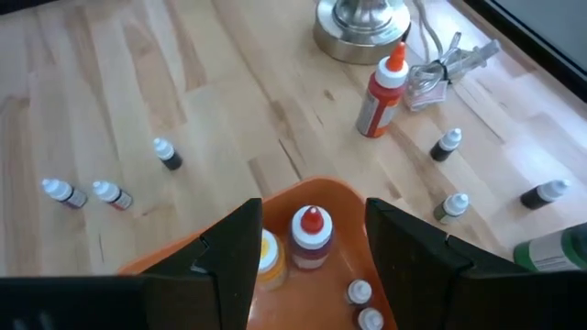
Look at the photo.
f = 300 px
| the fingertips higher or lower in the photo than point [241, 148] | Lower |
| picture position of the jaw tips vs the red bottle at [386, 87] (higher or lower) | Lower |
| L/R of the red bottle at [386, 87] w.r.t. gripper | Right |
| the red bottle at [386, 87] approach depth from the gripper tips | 7.4 in |
